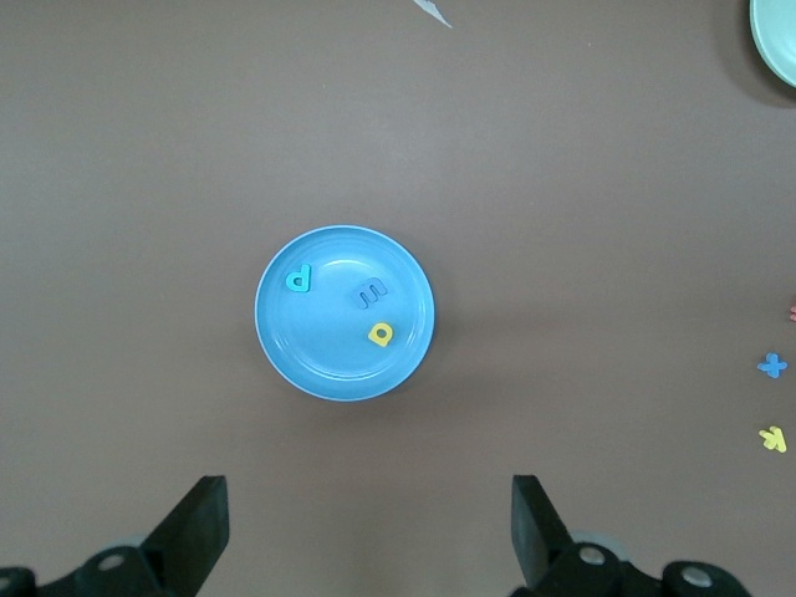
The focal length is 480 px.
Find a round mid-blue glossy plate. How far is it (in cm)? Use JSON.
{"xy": [343, 301], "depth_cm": 54.9}
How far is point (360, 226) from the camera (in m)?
0.541
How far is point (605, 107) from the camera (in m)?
0.521
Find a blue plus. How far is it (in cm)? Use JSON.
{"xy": [772, 366], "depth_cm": 56.6}
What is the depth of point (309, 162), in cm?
52.8
